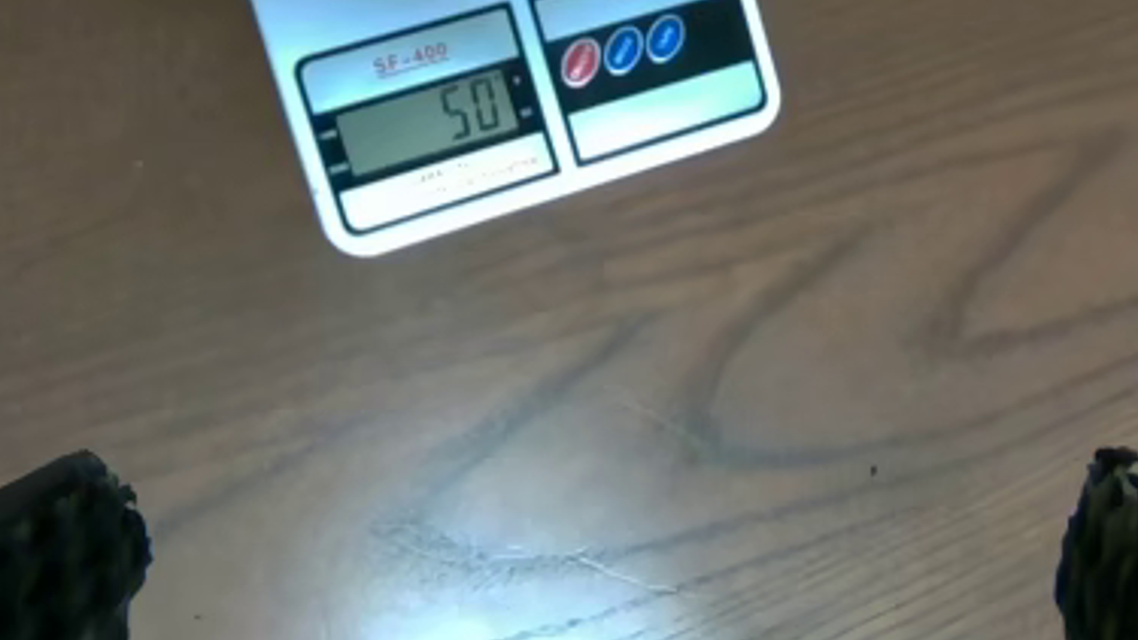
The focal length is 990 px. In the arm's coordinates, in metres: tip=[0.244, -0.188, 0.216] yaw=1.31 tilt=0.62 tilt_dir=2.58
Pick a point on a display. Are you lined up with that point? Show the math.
Display: at (426, 122)
Where the gripper would land if lowered straight down: (457, 376)
Error right in the picture ≈ -0.013 m
Error up in the picture ≈ 0.077 m
Picture right, in the arm's axes = (cos(yaw), sin(yaw)) = (cos(1.31), sin(1.31)) = (0.258, 0.966)
Picture up, in the arm's axes = (-sin(yaw), cos(yaw)) = (-0.966, 0.258)
Move = error right × picture right + error up × picture up = -0.013 × (0.258, 0.966) + 0.077 × (-0.966, 0.258) = (-0.078, 0.007) m
New position = tip + move = (0.244, -0.188) + (-0.078, 0.007) = (0.166, -0.181) m
Length of the move = √((-0.078)² + 0.007²) = 0.078 m
Lined up (within 0.02 m)? 0.078 ≥ 0.02, so no
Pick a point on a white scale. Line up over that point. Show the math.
White scale: at (505, 71)
Where the gripper would land if lowered straight down: (457, 376)
Error right in the picture ≈ 0.010 m
Error up in the picture ≈ 0.095 m
Picture right, in the arm's axes = (cos(yaw), sin(yaw)) = (cos(1.31), sin(1.31)) = (0.258, 0.966)
Picture up, in the arm's axes = (-sin(yaw), cos(yaw)) = (-0.966, 0.258)
Move = error right × picture right + error up × picture up = 0.010 × (0.258, 0.966) + 0.095 × (-0.966, 0.258) = (-0.089, 0.034) m
New position = tip + move = (0.244, -0.188) + (-0.089, 0.034) = (0.155, -0.154) m
Length of the move = √((-0.089)² + 0.034²) = 0.095 m
Lined up already (within 0.02 m)? 0.095 ≥ 0.02, so no
